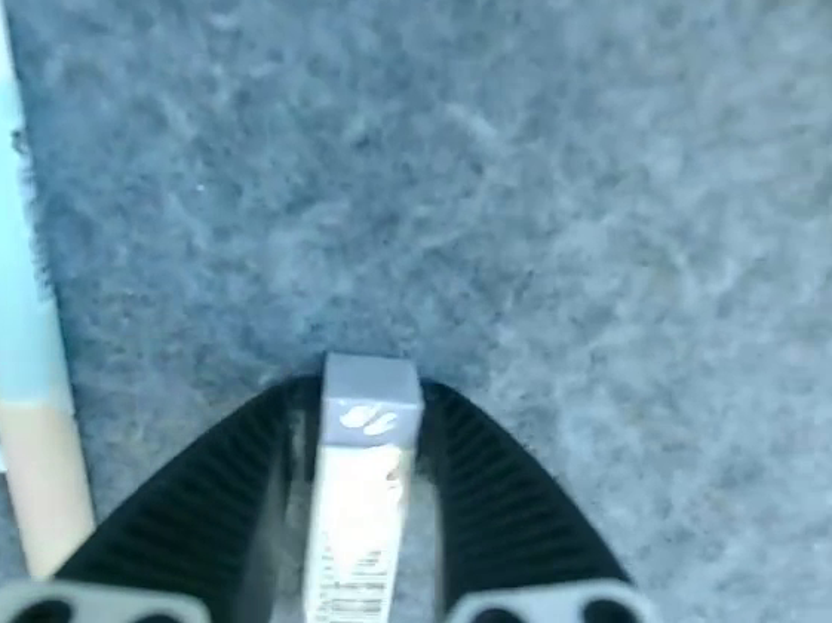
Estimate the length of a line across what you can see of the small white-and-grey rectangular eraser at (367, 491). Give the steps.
Real size: about 1.6 cm
Endpoints: (313, 486), (407, 496)
Size in pixels = sqrt((407 - 313)^2 + (496 - 486)^2) = 95 px
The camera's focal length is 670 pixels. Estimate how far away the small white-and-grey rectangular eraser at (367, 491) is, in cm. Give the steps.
Distance = focal length * real size / size in pixels = 670 * 1.6 / 95 = 11.3 cm
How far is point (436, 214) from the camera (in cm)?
10.6
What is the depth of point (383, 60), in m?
0.098
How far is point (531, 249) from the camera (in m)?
0.108
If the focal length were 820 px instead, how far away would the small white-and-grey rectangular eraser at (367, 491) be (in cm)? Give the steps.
Distance = focal length * real size / size in pixels = 820 * 1.6 / 95 = 13.8 cm
